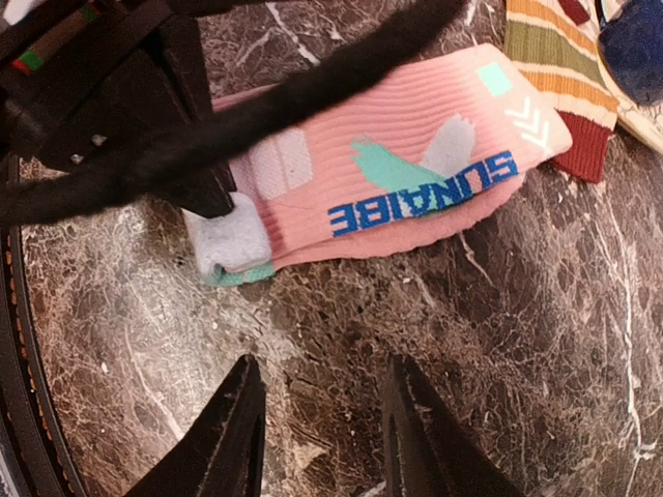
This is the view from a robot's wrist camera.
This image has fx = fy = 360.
Of the two objects the pink ribbed fabric sock at <397, 170> and the striped sock at <551, 51>, the farther one from the fingertips is the striped sock.
the location of the striped sock at <551, 51> relative to the ribbed cuff at <583, 161>, in camera left/right, up/down, forward/back: 1.4 cm left, 7.6 cm up and 0.3 cm back
